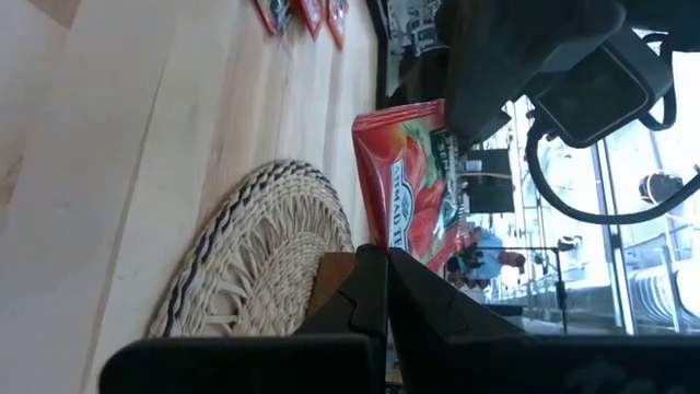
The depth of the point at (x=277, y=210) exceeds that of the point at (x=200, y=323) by 86 mm.
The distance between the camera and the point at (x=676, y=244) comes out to 2993 mm.
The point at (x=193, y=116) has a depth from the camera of 199 mm.
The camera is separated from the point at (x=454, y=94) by 131 mm.
